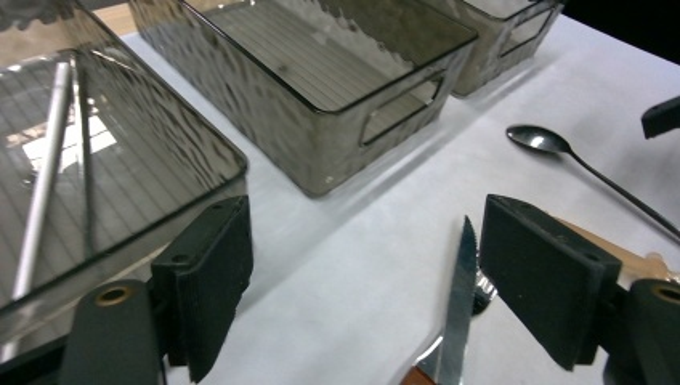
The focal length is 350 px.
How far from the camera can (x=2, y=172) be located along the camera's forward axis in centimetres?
21.7

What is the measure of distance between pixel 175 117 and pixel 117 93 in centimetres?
12.2

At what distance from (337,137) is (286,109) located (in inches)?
1.31

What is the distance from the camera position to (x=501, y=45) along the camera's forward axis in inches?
11.72

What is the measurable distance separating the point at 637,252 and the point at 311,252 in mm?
229

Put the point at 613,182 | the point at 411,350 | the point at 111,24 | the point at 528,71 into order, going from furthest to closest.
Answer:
the point at 528,71 > the point at 111,24 > the point at 613,182 > the point at 411,350

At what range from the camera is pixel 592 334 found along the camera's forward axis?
0.226 ft

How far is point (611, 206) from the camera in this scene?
26.7 cm

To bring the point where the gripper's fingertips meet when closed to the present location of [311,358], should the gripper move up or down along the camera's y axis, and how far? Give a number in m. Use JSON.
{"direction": "down", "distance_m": 0.077}

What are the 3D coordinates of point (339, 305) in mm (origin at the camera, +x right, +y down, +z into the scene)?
(0, 63, 195)

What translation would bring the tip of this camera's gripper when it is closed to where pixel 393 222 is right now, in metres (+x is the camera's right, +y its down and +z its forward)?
(0.026, 0.012, 0.120)

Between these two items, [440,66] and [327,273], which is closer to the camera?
[327,273]

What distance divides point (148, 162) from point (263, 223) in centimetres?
9.3

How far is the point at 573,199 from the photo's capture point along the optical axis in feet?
0.874

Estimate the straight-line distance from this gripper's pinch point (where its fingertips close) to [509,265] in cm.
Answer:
4.3

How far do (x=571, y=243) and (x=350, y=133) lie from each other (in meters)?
0.143

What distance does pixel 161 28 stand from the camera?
10.78 inches

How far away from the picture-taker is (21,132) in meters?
0.238

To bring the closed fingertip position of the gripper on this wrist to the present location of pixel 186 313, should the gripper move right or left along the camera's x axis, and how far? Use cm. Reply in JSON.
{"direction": "left", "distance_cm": 3.9}

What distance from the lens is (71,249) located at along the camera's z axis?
0.636 ft

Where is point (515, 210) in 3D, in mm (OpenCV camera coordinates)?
(45, 5, 89)

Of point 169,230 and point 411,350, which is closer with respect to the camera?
point 169,230

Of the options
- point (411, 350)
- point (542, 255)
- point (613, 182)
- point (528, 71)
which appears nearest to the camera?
point (542, 255)

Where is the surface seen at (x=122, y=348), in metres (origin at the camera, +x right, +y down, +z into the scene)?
(-0.032, 0.023, 0.051)

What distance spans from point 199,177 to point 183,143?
0.025 m

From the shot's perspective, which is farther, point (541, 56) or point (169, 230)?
point (541, 56)

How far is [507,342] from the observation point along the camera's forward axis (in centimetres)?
19.4
